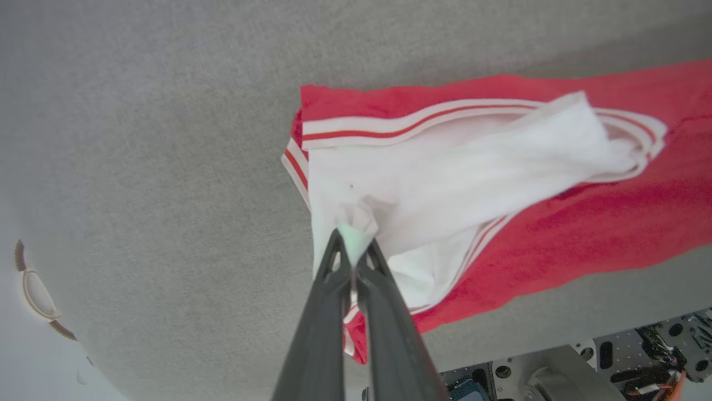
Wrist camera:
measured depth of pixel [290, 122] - 0.185 metres
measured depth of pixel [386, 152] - 0.165 metres
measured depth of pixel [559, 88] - 0.154 metres
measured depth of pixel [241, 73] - 0.180 metres
